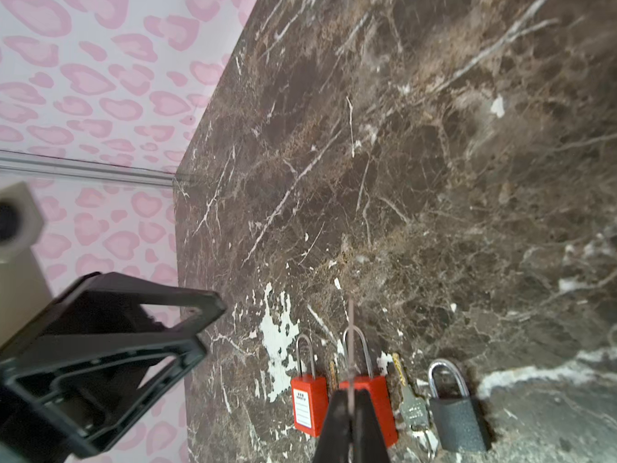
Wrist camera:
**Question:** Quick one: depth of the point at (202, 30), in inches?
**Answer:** 21.2 in.

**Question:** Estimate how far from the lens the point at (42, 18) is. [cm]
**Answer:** 51.1 cm.

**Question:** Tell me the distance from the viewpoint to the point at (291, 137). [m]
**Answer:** 0.369 m.

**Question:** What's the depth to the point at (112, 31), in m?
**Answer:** 0.534 m.

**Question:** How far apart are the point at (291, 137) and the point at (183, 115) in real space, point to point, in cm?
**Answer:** 45.8 cm.

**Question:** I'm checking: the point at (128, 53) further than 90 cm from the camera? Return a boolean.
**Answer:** False

